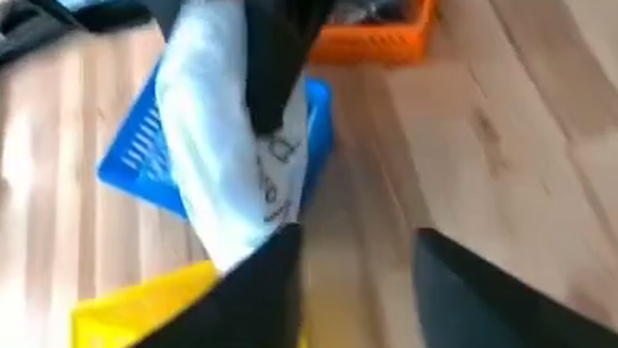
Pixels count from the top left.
Where does the yellow tray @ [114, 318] sit laterally compared with the fingertips in centimeters? Format: JSON Positive means left. Answer: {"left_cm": 13.8}
How far do you have to raise or lower the gripper, in its own frame, to point straight at the yellow tray in centimeters? Format: JSON Positive means up. Answer: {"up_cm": -14.9}
Along the gripper's pointing direction, how far is the fingertip plane from the yellow tray in centimeters? Format: JSON Answer: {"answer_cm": 18.3}
